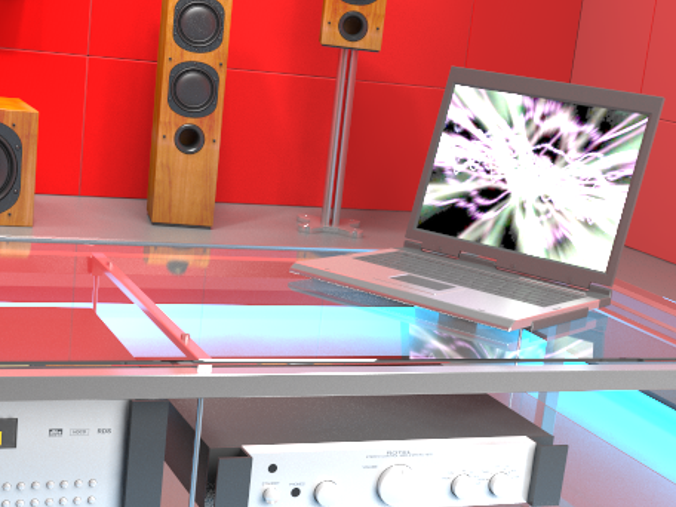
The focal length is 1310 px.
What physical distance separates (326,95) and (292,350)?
3.77 meters

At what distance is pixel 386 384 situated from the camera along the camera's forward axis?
1396 millimetres

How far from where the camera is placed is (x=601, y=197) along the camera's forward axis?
5.85 ft

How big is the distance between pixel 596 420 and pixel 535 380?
7.36 ft

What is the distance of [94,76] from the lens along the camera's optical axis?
4.74m

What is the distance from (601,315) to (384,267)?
295 millimetres

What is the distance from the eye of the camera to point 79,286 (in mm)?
1558

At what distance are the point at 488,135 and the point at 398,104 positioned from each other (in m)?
3.34

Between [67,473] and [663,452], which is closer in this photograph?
[67,473]

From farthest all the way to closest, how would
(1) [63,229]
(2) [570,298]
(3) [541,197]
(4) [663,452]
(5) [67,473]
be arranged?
1. (1) [63,229]
2. (4) [663,452]
3. (3) [541,197]
4. (2) [570,298]
5. (5) [67,473]

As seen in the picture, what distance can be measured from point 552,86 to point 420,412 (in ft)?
1.74

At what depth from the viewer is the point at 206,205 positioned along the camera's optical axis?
4.42 m

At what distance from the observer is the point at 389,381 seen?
4.58 feet

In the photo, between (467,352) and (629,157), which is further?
(629,157)

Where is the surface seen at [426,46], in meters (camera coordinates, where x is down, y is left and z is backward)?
(-0.81, -0.35, -5.20)

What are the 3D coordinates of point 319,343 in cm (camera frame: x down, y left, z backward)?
(10, 2, -143)

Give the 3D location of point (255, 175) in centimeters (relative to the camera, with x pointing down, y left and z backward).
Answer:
(-29, 31, -505)

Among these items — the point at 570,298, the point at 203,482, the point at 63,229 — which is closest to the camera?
the point at 203,482

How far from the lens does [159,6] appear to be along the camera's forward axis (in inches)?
188

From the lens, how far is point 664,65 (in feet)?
16.1

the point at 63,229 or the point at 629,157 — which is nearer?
the point at 629,157

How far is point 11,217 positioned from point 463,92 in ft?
8.16

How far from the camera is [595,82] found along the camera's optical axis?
5322 millimetres
